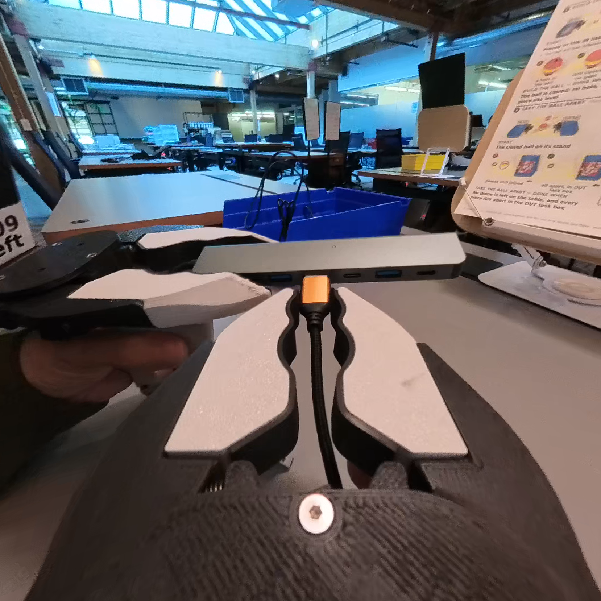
Along the camera's viewing axis, the spot at pixel (x=472, y=343) is 316mm out.
In this image, the spot at pixel (x=83, y=149) is behind the spot at pixel (x=494, y=151) by roughly 4605mm.
Measured point to point, the spot at pixel (x=494, y=151) and the spot at pixel (x=83, y=149) are 6316mm apart.
The distance between the lens and the spot at pixel (x=58, y=382) is 171mm.
